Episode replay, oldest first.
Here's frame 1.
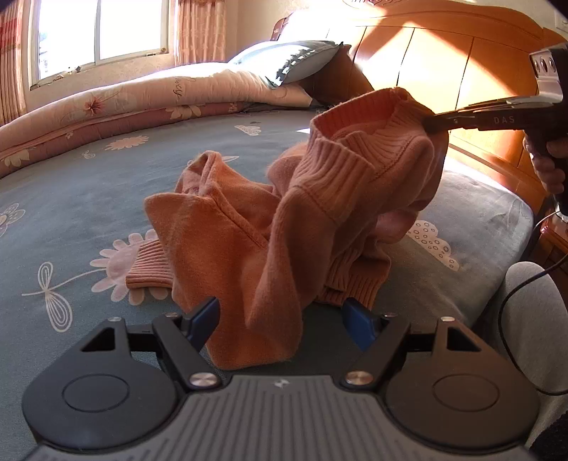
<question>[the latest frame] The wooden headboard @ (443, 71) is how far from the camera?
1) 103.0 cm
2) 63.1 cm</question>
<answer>2</answer>
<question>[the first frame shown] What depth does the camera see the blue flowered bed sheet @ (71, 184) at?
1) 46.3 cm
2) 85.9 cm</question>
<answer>1</answer>
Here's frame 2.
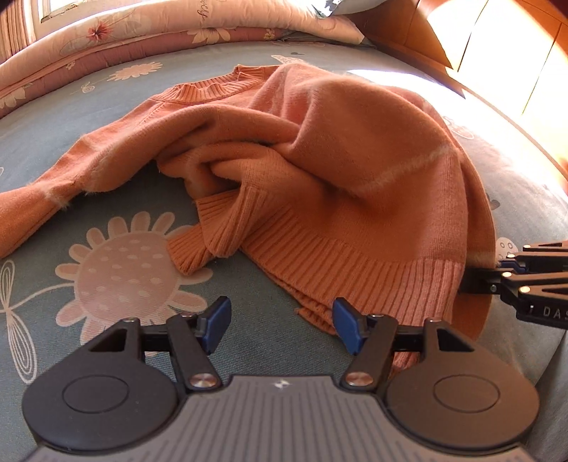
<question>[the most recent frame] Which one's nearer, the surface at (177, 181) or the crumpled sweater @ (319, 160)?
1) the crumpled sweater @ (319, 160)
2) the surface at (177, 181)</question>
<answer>1</answer>
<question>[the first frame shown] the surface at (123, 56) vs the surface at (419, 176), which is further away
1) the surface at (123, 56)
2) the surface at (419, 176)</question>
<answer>1</answer>
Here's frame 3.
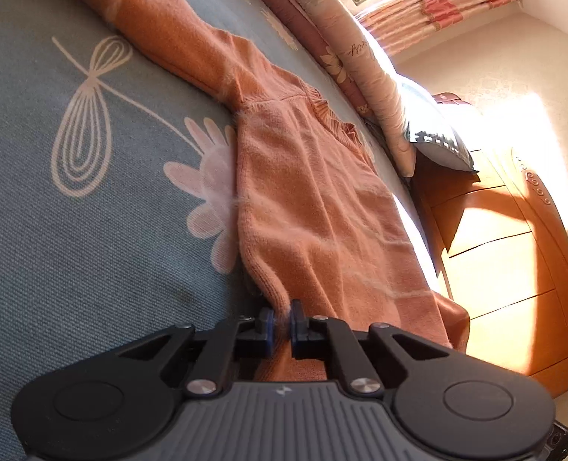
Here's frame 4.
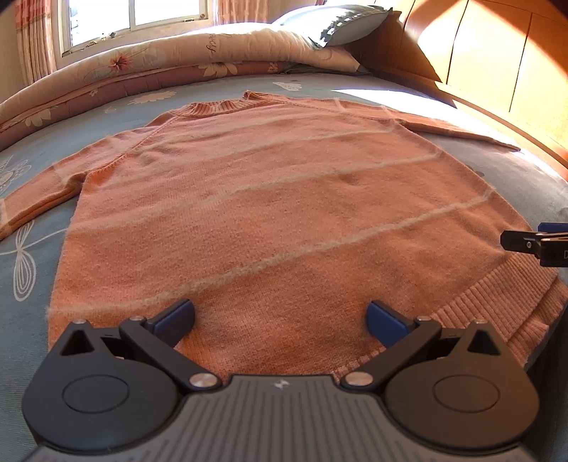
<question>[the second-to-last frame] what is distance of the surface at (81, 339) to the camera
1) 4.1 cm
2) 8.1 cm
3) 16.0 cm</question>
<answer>2</answer>
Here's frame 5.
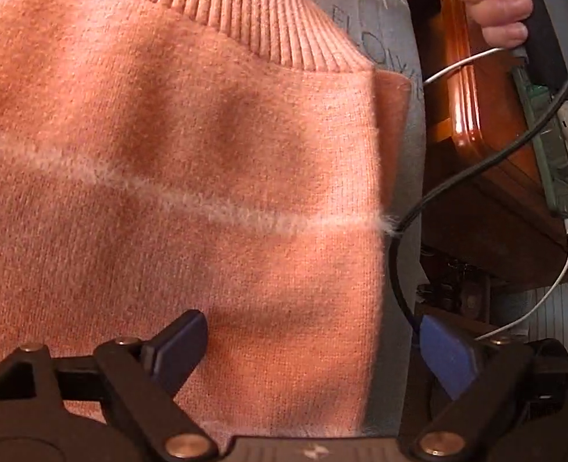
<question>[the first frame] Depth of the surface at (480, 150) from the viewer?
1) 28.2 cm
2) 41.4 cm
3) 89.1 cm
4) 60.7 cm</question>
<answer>4</answer>
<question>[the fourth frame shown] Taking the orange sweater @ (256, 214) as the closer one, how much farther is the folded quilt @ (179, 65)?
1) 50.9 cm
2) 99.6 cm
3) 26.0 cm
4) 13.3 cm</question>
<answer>1</answer>
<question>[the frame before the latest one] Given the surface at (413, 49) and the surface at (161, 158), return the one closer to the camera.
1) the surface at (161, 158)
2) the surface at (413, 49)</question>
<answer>1</answer>
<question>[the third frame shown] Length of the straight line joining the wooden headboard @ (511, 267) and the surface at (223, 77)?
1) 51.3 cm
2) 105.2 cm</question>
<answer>2</answer>
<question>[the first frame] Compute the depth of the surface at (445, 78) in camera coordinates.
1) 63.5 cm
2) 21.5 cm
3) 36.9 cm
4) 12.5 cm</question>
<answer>1</answer>
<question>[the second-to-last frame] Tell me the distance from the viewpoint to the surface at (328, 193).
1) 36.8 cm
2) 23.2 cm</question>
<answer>2</answer>
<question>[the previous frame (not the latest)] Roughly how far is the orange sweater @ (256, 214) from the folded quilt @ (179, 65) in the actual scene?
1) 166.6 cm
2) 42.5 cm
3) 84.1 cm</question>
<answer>3</answer>
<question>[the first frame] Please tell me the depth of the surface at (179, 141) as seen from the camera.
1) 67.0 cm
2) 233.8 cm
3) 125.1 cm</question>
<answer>1</answer>
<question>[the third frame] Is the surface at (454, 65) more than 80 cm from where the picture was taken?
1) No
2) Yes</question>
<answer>2</answer>
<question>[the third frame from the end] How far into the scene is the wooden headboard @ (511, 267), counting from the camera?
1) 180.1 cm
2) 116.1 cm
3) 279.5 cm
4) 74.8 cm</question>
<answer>4</answer>
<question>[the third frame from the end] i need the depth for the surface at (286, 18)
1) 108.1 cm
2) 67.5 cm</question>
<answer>2</answer>
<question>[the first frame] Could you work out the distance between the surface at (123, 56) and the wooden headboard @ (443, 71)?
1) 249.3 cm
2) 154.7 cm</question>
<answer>1</answer>
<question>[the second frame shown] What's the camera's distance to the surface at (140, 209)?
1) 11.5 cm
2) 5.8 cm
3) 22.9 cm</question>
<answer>3</answer>
